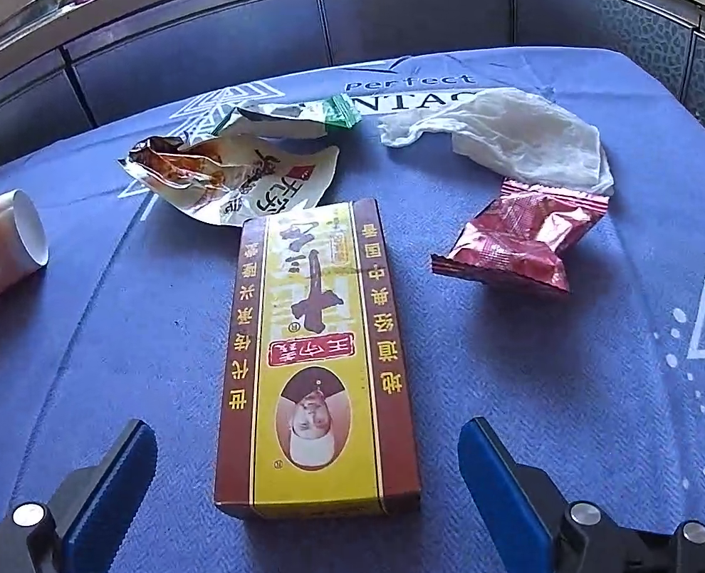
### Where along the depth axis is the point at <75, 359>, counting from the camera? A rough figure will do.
18 centimeters

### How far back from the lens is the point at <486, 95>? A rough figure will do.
23 centimeters

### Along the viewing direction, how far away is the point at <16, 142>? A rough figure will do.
50 centimeters

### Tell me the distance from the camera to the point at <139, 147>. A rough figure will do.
23 centimeters

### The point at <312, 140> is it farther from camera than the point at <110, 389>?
Yes

